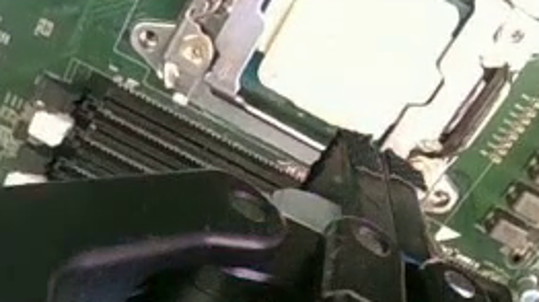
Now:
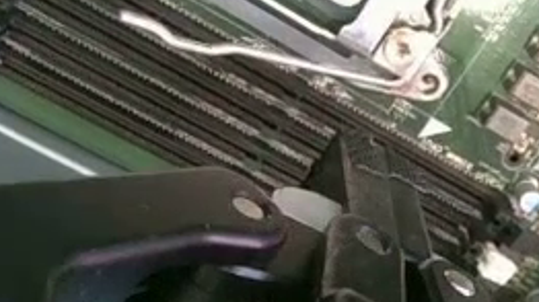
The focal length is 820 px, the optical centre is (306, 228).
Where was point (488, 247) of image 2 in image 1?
out of view
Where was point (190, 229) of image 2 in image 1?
on the gripper
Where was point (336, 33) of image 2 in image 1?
hidden
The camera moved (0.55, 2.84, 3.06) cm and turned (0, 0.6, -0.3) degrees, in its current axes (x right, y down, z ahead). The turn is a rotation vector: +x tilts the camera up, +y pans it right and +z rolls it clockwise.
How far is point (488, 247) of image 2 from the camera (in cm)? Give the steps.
Match in image 1: out of view, so can't triangulate
Depth by eye ≈ 21.7 cm
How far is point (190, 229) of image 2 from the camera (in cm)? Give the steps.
Match in image 1: it moves with the camera, so can't triangulate
Depth by eye ≈ 10.0 cm
